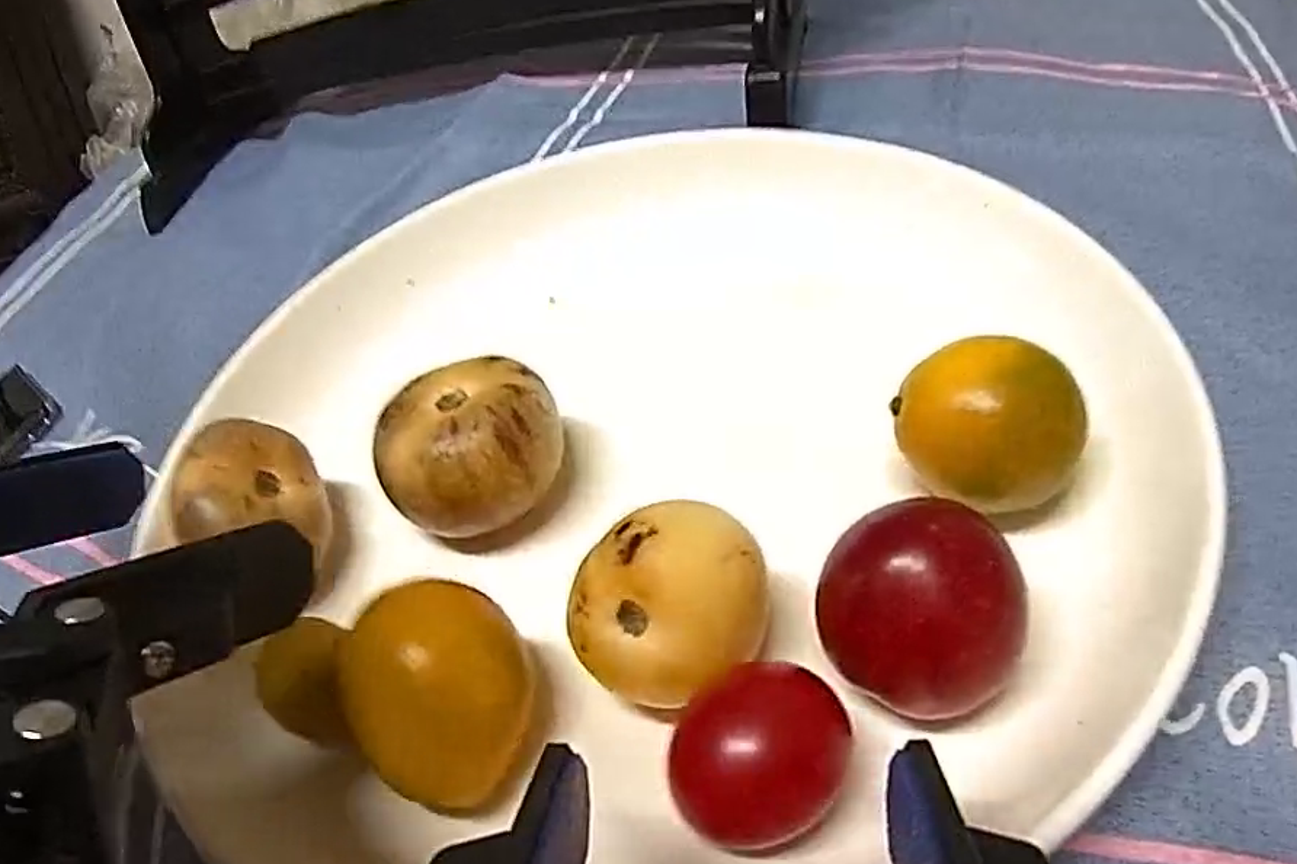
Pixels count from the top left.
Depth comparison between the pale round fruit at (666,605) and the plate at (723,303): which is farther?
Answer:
The plate sits farther back.
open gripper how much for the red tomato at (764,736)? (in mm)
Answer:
Maybe 32 mm.
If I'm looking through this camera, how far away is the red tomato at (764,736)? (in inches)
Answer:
5.4 in, roughly.
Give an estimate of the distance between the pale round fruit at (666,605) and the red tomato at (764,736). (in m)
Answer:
Around 0.029 m.
